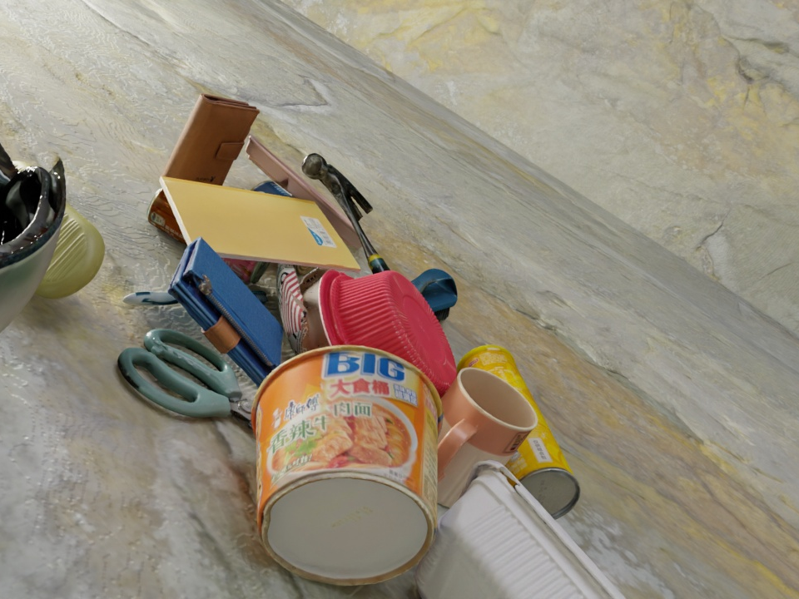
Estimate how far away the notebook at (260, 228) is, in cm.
86.3
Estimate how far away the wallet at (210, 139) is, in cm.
102.2
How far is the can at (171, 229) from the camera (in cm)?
88.2
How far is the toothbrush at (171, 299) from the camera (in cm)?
78.8
